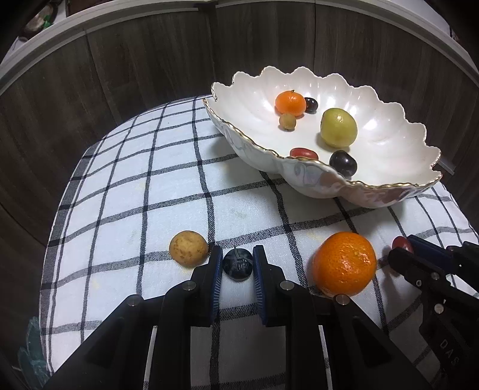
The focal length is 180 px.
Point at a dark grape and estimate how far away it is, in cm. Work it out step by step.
Pixel: (237, 264)
Edge pixels: (234, 281), (241, 248)
Apparent size = √((241 − 234)² + (281 − 248)²) = 34 px
Physical size ≈ 2.3 cm
Distance = focal length × physical size ÷ apparent size = 180 × 2.3 ÷ 34 = 12.2 cm
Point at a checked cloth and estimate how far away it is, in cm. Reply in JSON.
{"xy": [125, 192], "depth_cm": 17.9}
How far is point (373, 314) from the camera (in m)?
0.088
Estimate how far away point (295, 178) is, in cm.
11.2
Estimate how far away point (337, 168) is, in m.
0.153
